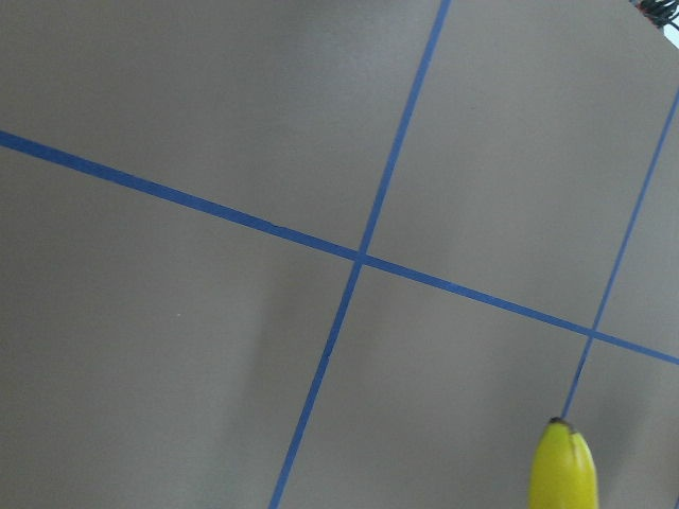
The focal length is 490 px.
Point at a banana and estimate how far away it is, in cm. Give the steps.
Location: (564, 471)
Opposite edges: (533, 463), (593, 463)
Size in pixels = 593 − 533 = 60 px
Physical size ≈ 4.2 cm
Distance from the camera = focal length × physical size / size in pixels = 490 × 4.2 / 60 = 34.3 cm
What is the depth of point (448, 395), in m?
0.57
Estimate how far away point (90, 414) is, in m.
0.40
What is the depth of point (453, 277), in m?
0.54
